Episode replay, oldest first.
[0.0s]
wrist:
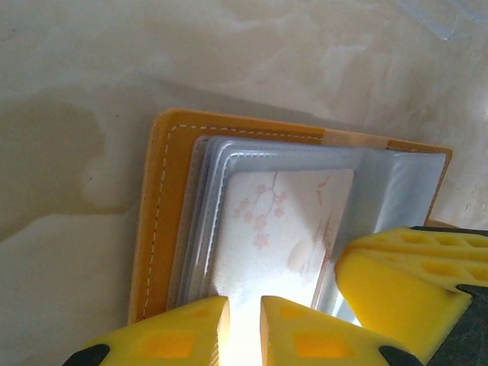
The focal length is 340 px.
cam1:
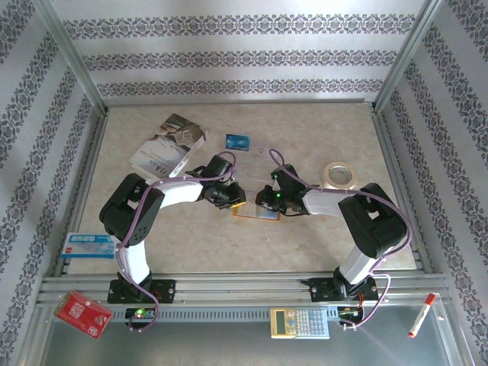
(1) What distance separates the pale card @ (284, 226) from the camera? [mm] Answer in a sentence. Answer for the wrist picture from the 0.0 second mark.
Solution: The estimated depth of the pale card @ (284, 226) from the camera is 101 mm.
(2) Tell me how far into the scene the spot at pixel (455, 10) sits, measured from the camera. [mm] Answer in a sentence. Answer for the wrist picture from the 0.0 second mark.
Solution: Looking through the camera, the spot at pixel (455, 10) is about 145 mm away.
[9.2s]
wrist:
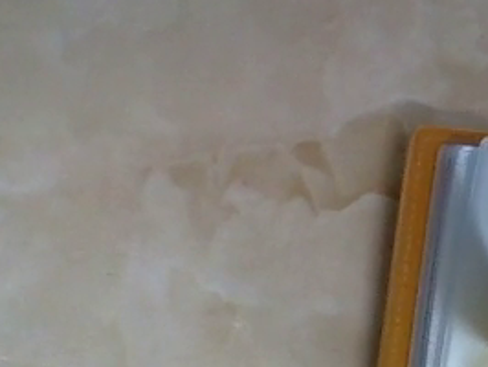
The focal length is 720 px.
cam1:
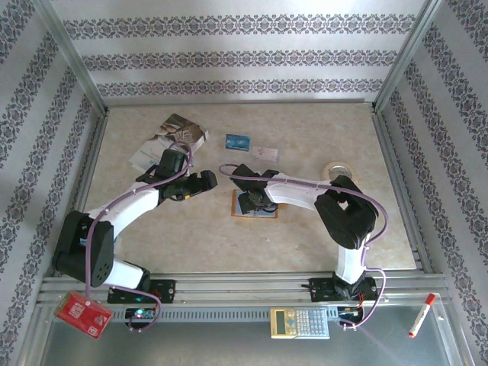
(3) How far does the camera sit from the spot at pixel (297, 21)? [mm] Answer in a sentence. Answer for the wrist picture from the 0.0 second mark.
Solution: The camera is separated from the spot at pixel (297, 21) by 93 mm.
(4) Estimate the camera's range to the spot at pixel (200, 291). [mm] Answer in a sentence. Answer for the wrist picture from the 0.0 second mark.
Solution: The camera is separated from the spot at pixel (200, 291) by 88 mm.
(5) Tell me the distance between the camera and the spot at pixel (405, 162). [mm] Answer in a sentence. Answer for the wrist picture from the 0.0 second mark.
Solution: From the lens, the spot at pixel (405, 162) is about 137 mm away.
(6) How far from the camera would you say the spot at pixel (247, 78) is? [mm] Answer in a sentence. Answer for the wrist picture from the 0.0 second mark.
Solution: Relative to the camera, the spot at pixel (247, 78) sits at a depth of 89 mm.
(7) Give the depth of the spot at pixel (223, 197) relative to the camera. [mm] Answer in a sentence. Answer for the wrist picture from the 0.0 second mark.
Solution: By my estimate, the spot at pixel (223, 197) is 82 mm from the camera.
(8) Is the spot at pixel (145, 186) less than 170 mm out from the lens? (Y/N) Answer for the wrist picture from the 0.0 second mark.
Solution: Y
